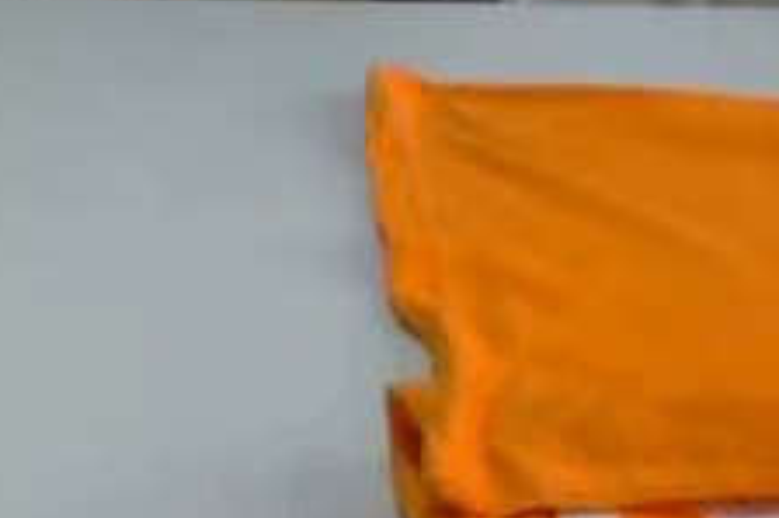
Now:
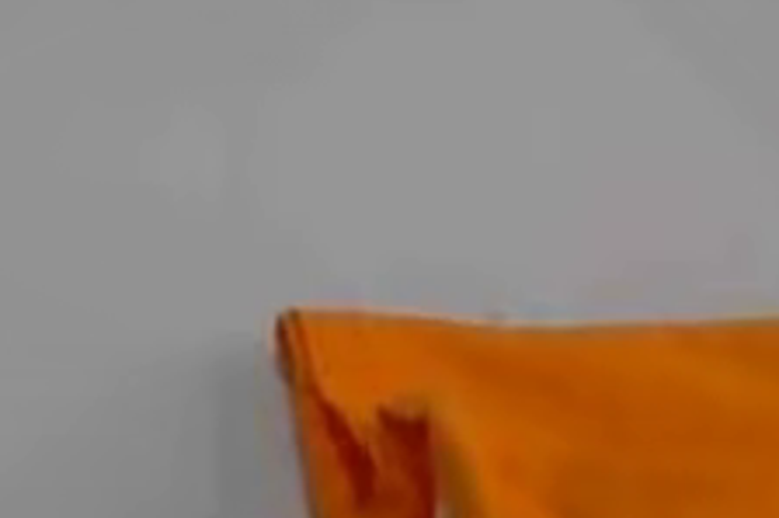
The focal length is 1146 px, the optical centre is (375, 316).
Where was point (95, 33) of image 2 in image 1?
[181, 261]
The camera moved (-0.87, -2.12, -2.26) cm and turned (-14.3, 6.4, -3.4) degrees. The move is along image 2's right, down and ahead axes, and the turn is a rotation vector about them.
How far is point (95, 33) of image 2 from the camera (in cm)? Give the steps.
In image 1: (181, 261)
Lens distortion: small
Corrected for the turn = (181, 261) rotated by (14.3, -6.4, 3.4) degrees = (46, -58)
Shift in y = -58 - 33 = -91 px
Pixels from centre = -58 - 316 = -374 px
Depth = (focal length × move down - pixels from centre × move ahead) / shift = (1146 × (-2.12) - (-374) × (-2.26)) / (-91) = (-2429.52 - 845.24) / (-91) = -3274.76 / (-91) = 36.0 cm
